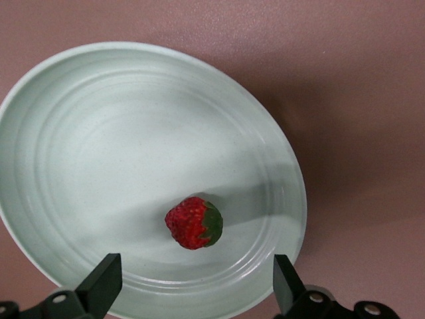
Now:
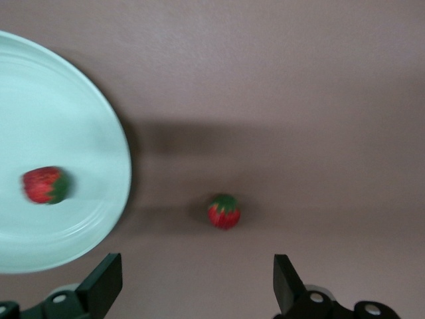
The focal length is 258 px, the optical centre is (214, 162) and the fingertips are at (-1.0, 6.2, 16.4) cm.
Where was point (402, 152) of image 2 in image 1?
out of view
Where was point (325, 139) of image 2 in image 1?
out of view
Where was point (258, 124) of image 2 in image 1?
out of view
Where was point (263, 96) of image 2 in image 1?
out of view
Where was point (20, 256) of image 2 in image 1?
[199, 304]
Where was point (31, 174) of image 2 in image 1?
[174, 216]
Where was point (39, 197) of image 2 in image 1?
[194, 242]
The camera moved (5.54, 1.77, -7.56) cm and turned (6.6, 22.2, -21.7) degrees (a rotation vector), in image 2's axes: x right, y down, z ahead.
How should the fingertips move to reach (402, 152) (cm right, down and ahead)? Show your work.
Match in image 1: out of view, so can't triangulate
Estimated depth ≈ 27.0 cm
Right of the camera ≈ 19.9 cm
Down from the camera ≈ -1.0 cm
From the fingertips = (right, down, depth) − fingertips = (19.9, -1.0, 27.0) − (-1.0, 6.2, 16.4) = (20.9, -7.2, 10.6) cm
Between the fingers? no
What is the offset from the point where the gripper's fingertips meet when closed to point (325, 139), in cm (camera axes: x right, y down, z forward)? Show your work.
Match in image 1: out of view, so can't triangulate
Estimated depth ≈ 25.6 cm
Right of the camera = (x − centre x) × depth / focal length = (325 − 214) × 25.6 / 258 = 11.0 cm
Down from the camera = (y − centre y) × depth / focal length = (139 − 162) × 25.6 / 258 = -2.3 cm
From the fingertips = (right, down, depth) − fingertips = (11.0, -2.3, 25.6) − (-1.0, 6.2, 16.4) = (12.0, -8.5, 9.2) cm
Between the fingers? no
